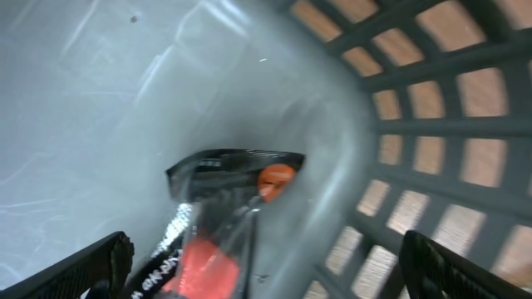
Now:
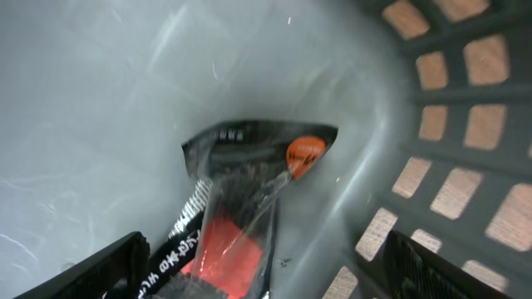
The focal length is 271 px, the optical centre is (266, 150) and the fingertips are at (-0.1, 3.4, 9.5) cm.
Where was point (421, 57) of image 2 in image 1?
[376, 93]
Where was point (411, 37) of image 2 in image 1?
[367, 76]
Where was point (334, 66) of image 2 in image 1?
[304, 99]
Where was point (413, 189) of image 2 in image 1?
[372, 208]
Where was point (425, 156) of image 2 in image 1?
[383, 179]
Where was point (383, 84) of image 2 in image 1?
[347, 114]
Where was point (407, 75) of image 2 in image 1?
[367, 107]
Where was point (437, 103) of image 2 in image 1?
[394, 133]
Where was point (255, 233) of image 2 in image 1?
[232, 252]
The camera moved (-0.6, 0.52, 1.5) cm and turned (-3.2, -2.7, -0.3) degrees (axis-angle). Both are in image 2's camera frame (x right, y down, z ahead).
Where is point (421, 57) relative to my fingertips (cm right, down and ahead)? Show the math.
Match in image 1: (376, 93)
Lens distortion: small
Corrected for the turn = (376, 93) rotated by (3.2, 2.7, 0.3) degrees = (393, 76)
Shift in x = 393 − 421 = -28 px
Pixels from centre = 393 − 266 = 127 px
Depth = (focal length × move right − pixels from centre × move ahead) ÷ shift = (271 × (-0.6) − 127 × 1.5) ÷ (-28) = (-162.6 − 190.5) ÷ (-28) = -353.1 ÷ (-28) = 12.6 cm
Right of the camera = (x − centre x) × depth ÷ focal length = (421 − 266) × 12.6 ÷ 271 = 7.2 cm
Down from the camera = (y − centre y) × depth ÷ focal length = (57 − 150) × 12.6 ÷ 271 = -4.3 cm
From the fingertips = (right, down, depth) − fingertips = (7.2, -4.3, 12.6) − (-0.1, 3.4, 9.5) = (7.3, -7.7, 3.1) cm
Between the fingers? no
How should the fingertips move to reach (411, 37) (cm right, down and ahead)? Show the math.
Match in image 1: (367, 76)
Lens distortion: small
Corrected for the turn = (367, 76) rotated by (3.2, 2.7, 0.3) degrees = (384, 58)
Shift in x = 384 − 411 = -27 px
Pixels from centre = 384 − 266 = 118 px
Depth = (focal length × move right − pixels from centre × move ahead) ÷ shift = (271 × (-0.6) − 118 × 1.5) ÷ (-27) = (-162.6 − 177) ÷ (-27) = -339.6 ÷ (-27) = 12.6 cm
Right of the camera ≈ 6.9 cm
Down from the camera ≈ -5.3 cm
From the fingertips = (right, down, depth) − fingertips = (6.9, -5.3, 12.6) − (-0.1, 3.4, 9.5) = (7.0, -8.7, 3.1) cm
Between the fingers? no
